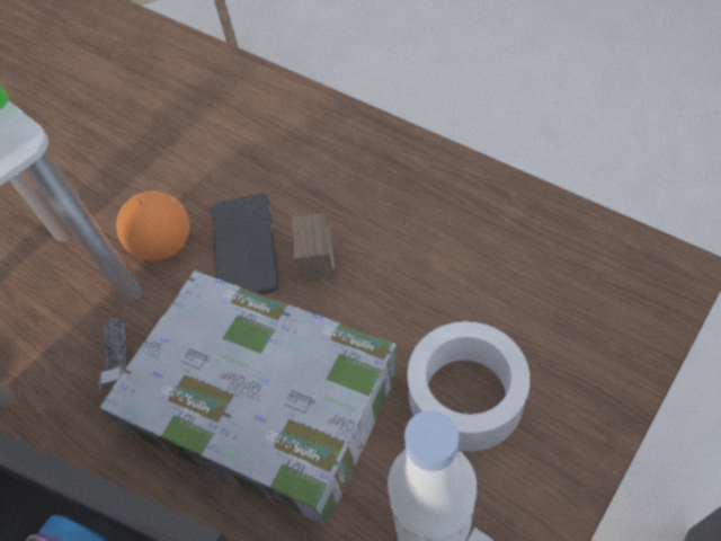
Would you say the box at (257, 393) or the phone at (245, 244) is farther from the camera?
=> The phone
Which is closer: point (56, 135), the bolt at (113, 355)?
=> The bolt at (113, 355)
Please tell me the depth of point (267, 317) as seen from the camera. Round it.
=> 62cm
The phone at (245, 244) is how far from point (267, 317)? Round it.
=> 15cm
